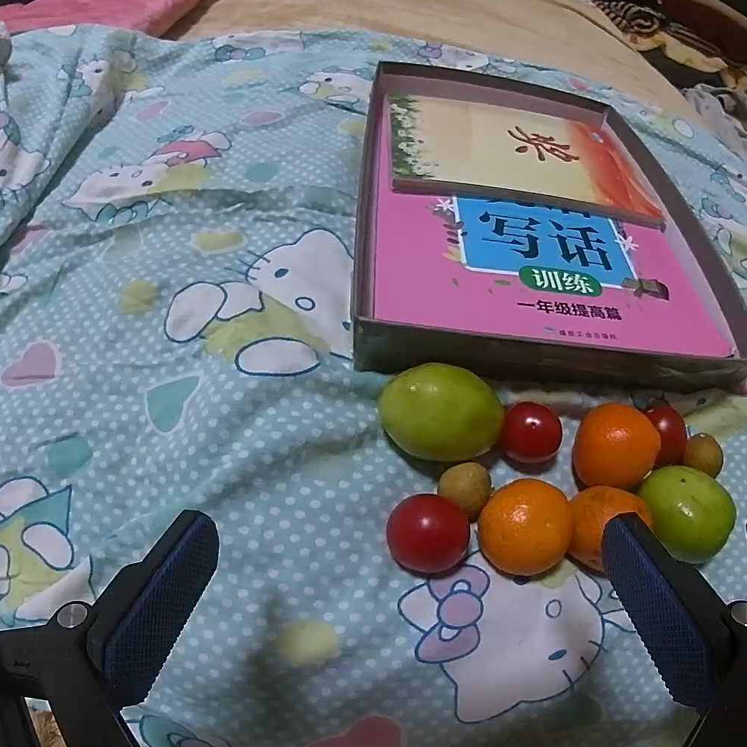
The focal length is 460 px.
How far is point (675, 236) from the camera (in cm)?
28.3
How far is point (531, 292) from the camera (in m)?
0.237
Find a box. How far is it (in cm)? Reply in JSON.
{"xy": [529, 244], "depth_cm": 25.8}
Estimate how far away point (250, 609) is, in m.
0.140
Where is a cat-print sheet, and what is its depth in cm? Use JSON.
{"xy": [111, 339], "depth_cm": 18.6}
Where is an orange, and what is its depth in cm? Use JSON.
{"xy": [525, 523], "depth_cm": 16.0}
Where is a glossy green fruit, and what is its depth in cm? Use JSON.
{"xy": [438, 412], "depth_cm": 17.2}
